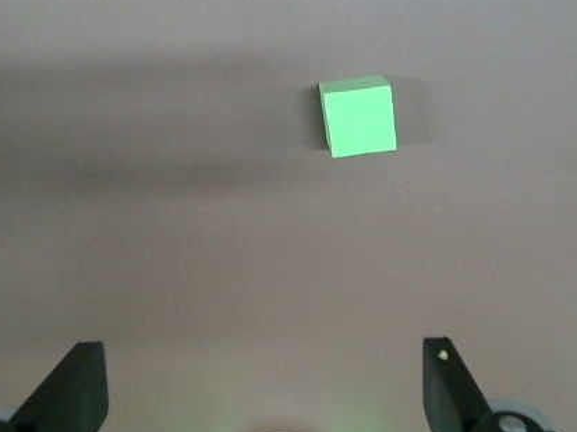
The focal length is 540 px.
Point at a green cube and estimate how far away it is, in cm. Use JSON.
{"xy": [358, 105], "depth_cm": 47.5}
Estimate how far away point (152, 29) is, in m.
0.511
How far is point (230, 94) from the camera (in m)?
0.530
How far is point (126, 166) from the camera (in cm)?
55.3
